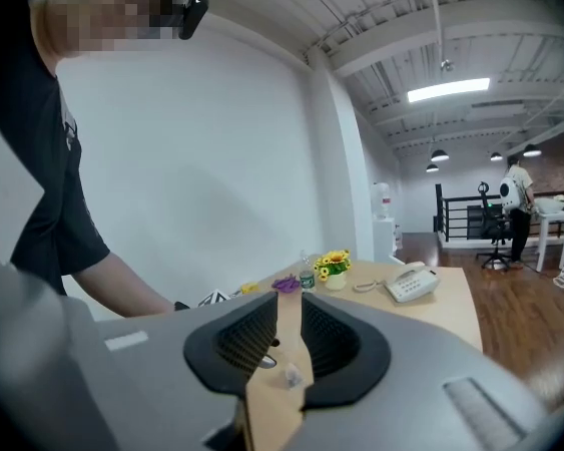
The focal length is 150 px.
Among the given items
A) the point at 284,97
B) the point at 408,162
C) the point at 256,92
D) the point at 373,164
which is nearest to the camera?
the point at 256,92

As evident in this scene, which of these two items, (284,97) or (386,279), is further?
(284,97)

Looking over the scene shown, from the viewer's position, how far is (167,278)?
57.2cm

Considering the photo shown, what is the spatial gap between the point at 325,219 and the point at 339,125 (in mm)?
870

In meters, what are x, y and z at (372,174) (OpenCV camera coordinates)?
(1.687, -0.951, 2.479)

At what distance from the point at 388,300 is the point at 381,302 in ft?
0.106

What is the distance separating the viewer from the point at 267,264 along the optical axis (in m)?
0.935

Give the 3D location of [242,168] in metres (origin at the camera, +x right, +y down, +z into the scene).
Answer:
(-0.226, -0.323, 0.826)

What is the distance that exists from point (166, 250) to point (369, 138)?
3.520 metres

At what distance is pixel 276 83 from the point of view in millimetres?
978

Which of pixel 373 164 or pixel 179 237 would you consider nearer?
pixel 179 237

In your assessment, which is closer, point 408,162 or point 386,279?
point 386,279

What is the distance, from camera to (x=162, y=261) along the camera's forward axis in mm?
564

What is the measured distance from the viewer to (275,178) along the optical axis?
3.226 feet

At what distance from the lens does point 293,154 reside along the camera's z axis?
1089 mm

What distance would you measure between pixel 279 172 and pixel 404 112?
318.8cm

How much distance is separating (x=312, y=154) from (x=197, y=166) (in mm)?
952

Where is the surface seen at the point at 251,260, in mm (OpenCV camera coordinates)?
(-175, 201, 862)

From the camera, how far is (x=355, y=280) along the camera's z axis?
0.704 m

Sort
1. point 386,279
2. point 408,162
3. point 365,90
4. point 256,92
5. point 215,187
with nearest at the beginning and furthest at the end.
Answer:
1. point 386,279
2. point 215,187
3. point 256,92
4. point 365,90
5. point 408,162

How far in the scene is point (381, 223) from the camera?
5.392 feet

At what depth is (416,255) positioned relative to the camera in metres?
2.336

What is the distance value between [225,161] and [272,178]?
0.324 meters
